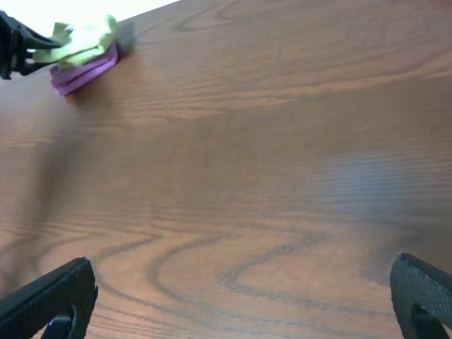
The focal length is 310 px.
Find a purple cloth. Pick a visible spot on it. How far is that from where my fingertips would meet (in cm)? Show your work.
Where the fingertips would meet: at (235, 280), depth ≈ 9.5 cm
Purple cloth: at (71, 78), depth ≈ 61.6 cm
Forward = object depth − fingertip depth = 61.6 − 9.5 = 52.1 cm
Right of the fingertips ≈ -33.6 cm
Down from the fingertips ≈ -21.7 cm
Total distance = √(forward² + right² + down²) = √(52.1² + (-33.6)² + (-21.7)²) = 65.7 cm
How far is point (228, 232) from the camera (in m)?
0.337
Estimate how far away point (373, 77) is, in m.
0.367
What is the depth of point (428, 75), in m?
0.340
